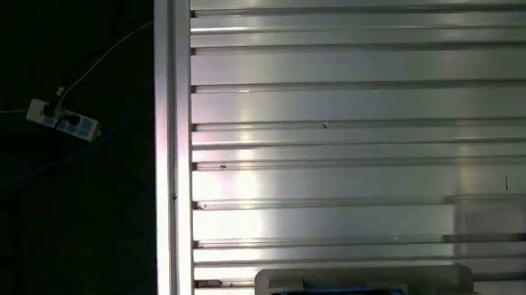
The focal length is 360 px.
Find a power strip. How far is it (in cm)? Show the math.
Location: (86, 129)
Opposite edges: (28, 108), (100, 133)
Apparent span = √((100 − 28)² + (133 − 108)²) = 76 px
Physical span ≈ 24.4 cm
Distance = focal length × physical span / apparent span = 360 × 24.4 / 76 = 115.6 cm
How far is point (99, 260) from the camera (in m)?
1.193
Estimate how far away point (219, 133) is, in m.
0.370
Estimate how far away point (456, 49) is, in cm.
37.0
